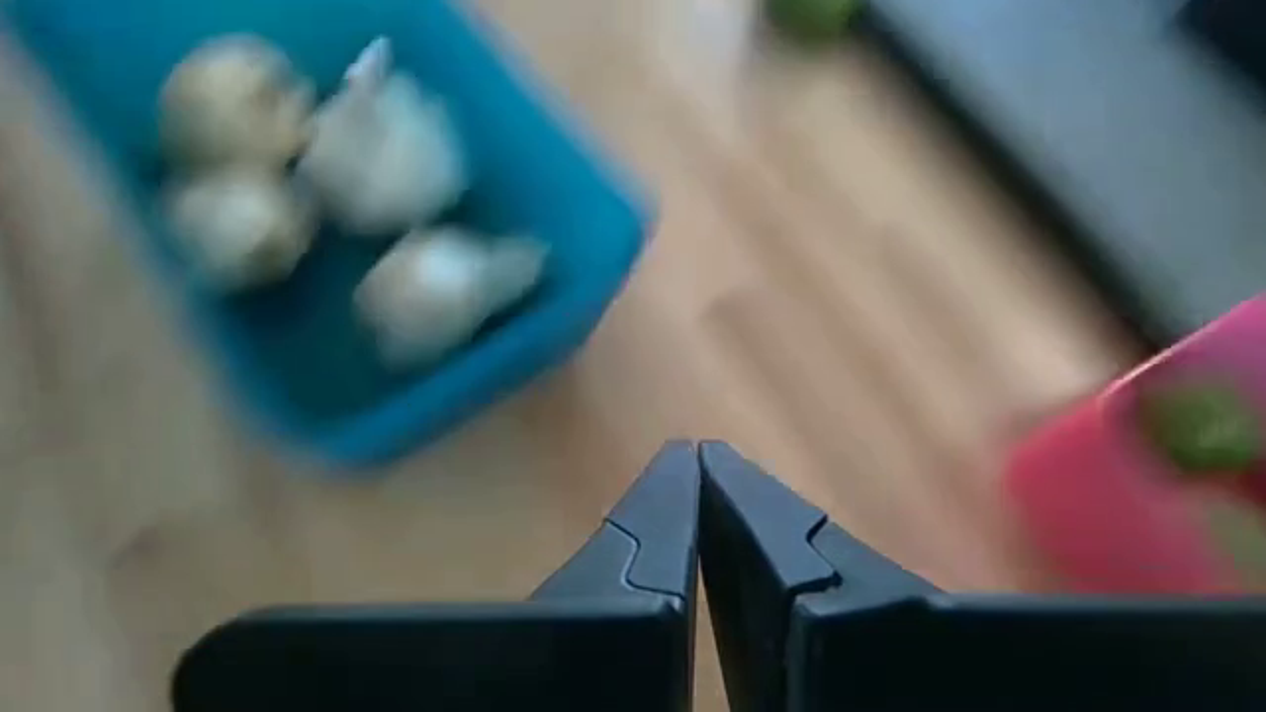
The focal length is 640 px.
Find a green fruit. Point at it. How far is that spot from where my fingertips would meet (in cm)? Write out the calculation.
Where the fingertips would meet: at (708, 465), depth ≈ 10.9 cm
Green fruit: at (1201, 424), depth ≈ 24.9 cm
Ahead = object depth − fingertip depth = 24.9 − 10.9 = 14.0 cm
Right of the fingertips ≈ 20.8 cm
Down from the fingertips ≈ 0.8 cm
Total distance = √(ahead² + right² + down²) = √(14.0² + 20.8² + 0.8²) = 25.1 cm
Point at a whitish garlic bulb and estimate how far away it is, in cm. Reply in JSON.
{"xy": [384, 161], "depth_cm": 22.4}
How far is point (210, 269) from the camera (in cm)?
20.9
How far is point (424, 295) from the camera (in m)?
0.21
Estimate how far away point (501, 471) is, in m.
0.23
